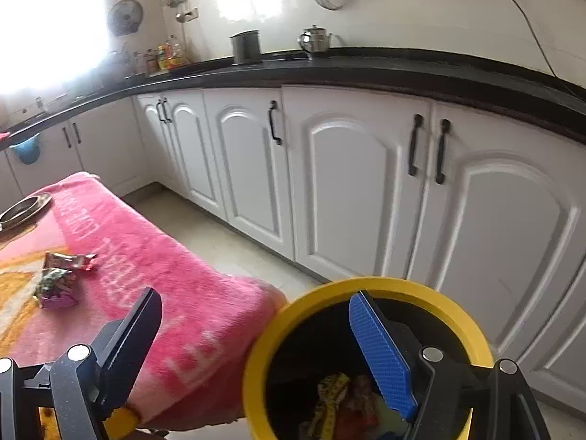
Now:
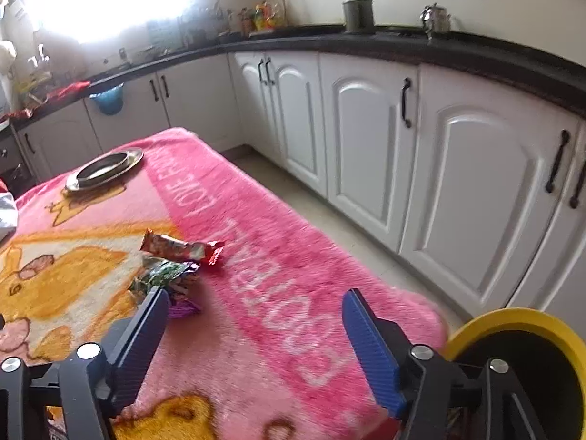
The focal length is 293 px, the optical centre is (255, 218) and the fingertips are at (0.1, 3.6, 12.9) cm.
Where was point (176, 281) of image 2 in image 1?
[60, 281]
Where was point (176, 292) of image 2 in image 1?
[62, 290]
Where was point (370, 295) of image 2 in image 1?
[196, 277]
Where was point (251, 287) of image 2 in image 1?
[114, 282]
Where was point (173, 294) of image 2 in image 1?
[59, 291]
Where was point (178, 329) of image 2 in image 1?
[62, 315]
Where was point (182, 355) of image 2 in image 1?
[65, 332]
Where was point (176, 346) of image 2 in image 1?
[61, 327]
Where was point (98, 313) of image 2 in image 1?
[14, 316]
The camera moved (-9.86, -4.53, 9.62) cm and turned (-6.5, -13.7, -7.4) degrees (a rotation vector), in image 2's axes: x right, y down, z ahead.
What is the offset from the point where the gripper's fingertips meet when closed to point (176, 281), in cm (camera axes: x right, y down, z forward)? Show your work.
In image 1: (60, 281)
Lens distortion: too large to triangulate
Depth by eye ≈ 26.3 cm
Right of the camera ≈ -7.4 cm
Down from the camera ≈ 5.8 cm
Offset = (right, down, depth) - fingertips = (-7.4, 5.8, 26.3) - (0.1, 3.6, 12.9) = (-7.5, 2.2, 13.4) cm
Would the fingertips close on that exact spot? no
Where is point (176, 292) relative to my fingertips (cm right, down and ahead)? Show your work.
In image 1: (62, 290)
Lens distortion: too large to triangulate
Depth by eye ≈ 26.9 cm
Right of the camera ≈ -7.6 cm
Down from the camera ≈ 7.1 cm
Offset = (right, down, depth) - fingertips = (-7.6, 7.1, 26.9) - (0.1, 3.6, 12.9) = (-7.7, 3.5, 14.0) cm
Would the fingertips close on that exact spot? no
